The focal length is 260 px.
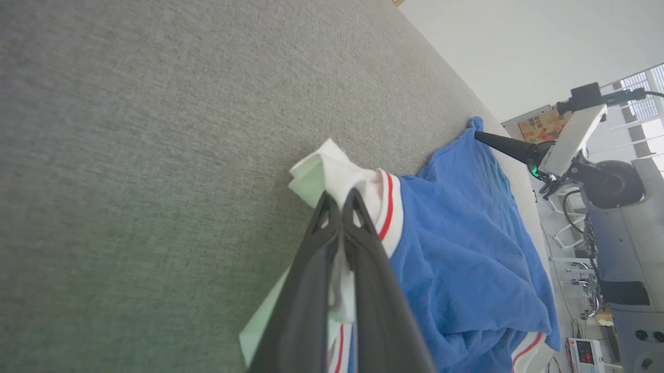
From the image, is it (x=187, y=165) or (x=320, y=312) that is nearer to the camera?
(x=320, y=312)

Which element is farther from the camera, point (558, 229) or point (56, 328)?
point (558, 229)

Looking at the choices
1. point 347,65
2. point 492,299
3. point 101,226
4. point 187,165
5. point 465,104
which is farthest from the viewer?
point 465,104

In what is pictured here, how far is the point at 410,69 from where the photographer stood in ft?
0.880

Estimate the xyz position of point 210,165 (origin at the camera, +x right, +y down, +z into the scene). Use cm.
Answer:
(-5.4, -0.5, 11.3)

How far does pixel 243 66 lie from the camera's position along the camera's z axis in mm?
133

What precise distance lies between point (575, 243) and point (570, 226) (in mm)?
178

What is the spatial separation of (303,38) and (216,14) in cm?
5.7

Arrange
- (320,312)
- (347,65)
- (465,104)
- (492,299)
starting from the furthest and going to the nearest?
(465,104) > (492,299) > (347,65) > (320,312)

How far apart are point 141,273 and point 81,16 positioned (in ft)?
0.336

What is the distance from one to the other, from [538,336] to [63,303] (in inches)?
15.06

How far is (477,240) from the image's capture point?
250 millimetres

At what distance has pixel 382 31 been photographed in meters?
0.250

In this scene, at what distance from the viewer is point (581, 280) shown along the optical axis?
2.211 metres

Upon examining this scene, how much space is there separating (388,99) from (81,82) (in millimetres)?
195

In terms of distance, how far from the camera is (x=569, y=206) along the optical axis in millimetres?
2647

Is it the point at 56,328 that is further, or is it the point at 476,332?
the point at 476,332

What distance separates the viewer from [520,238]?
1.137 ft

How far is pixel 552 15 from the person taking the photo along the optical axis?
0.940 meters

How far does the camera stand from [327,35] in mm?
186

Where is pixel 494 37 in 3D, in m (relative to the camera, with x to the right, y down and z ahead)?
(0.692, -0.598, 1.054)

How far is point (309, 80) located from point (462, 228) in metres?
0.192

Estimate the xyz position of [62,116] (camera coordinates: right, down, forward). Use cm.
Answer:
(-9.5, -2.2, 8.4)
